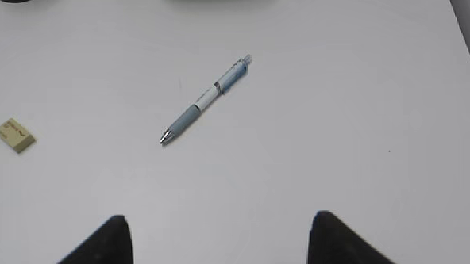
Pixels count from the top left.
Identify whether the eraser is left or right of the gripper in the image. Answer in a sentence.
To bring the tool in line with the eraser, nudge it left.

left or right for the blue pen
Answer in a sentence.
The blue pen is positioned to the gripper's left.

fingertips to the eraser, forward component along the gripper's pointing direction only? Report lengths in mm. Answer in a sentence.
Moving straight along its axis, the tool tip reaches the level of the eraser after 260mm.

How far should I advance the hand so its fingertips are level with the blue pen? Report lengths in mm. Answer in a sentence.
In the pointing direction, the distance still to close between the jaws and the blue pen is 290mm.

